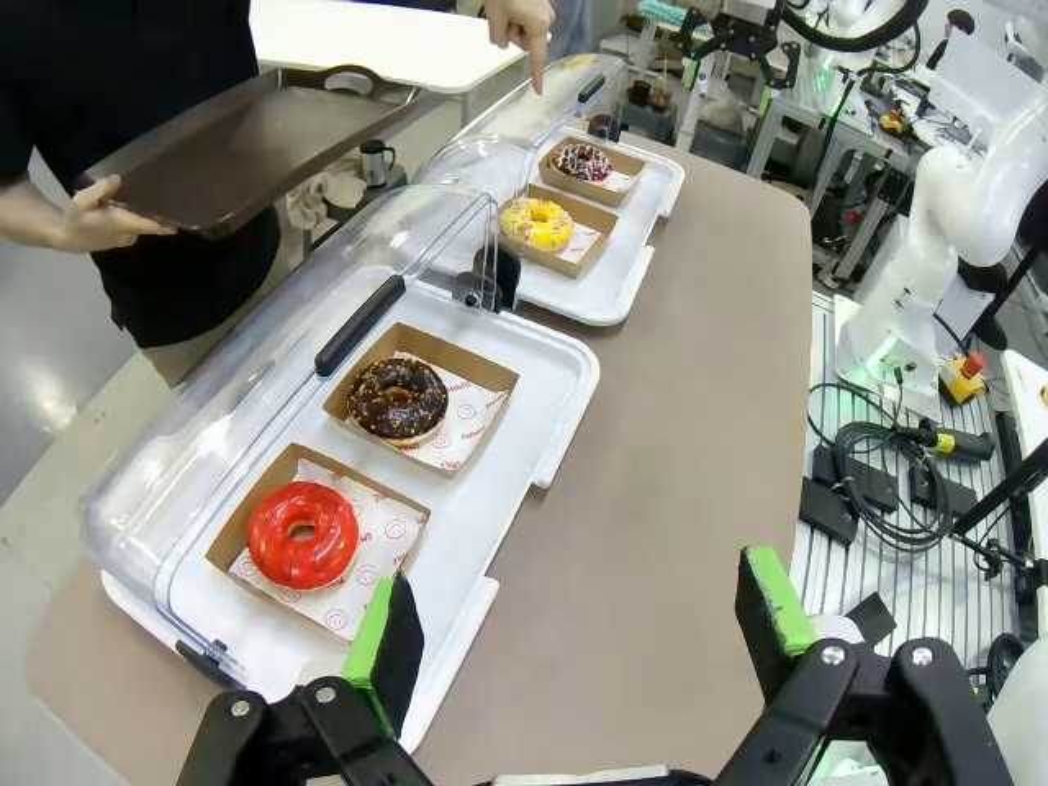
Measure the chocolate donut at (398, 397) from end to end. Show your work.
True span ≈ 8.7 cm
Opposite edges: (358, 378), (441, 420)
Apparent span = √((441 − 358)² + (420 − 378)²) = 93 px
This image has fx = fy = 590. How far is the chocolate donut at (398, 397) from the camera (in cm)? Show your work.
Depth = focal length × true span / apparent span = 590 × 8.7 / 93 = 55.2 cm
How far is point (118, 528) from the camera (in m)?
0.28
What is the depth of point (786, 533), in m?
0.54
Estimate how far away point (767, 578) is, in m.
0.11
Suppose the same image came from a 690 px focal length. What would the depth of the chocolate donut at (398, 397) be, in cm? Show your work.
Depth = focal length × true span / apparent span = 690 × 8.7 / 93 = 64.5 cm
